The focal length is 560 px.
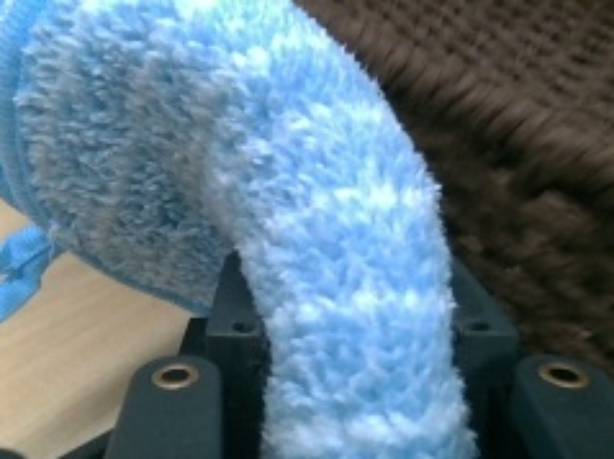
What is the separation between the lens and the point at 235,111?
0.251ft

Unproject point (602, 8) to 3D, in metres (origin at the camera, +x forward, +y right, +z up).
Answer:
(0.280, 0.142, 0.106)

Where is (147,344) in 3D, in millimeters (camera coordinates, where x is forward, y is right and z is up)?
(196, -57, -42)

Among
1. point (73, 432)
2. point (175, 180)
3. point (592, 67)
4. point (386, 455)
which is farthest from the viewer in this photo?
point (592, 67)

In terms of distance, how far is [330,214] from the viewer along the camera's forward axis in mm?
72

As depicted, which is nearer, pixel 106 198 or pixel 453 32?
pixel 106 198

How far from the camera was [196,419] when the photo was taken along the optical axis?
0.205 feet

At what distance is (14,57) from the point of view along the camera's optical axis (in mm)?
87

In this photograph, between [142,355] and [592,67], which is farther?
[592,67]

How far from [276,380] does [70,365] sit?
5.80 inches

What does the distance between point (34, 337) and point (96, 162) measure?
131 mm

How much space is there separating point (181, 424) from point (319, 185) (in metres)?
0.03

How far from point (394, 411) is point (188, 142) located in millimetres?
49

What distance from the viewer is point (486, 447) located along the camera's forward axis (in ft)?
0.25

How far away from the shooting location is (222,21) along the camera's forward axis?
0.256 feet

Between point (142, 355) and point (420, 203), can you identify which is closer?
point (420, 203)

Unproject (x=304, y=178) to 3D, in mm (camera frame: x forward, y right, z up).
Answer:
(74, 0, 7)

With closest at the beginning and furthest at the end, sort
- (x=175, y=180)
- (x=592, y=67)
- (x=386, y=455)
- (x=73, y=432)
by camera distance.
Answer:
1. (x=386, y=455)
2. (x=175, y=180)
3. (x=73, y=432)
4. (x=592, y=67)

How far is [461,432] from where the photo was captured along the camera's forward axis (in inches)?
2.74

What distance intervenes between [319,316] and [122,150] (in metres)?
0.05

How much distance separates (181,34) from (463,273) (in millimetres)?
57

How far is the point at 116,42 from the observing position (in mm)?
82

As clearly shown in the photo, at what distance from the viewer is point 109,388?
18.7 cm
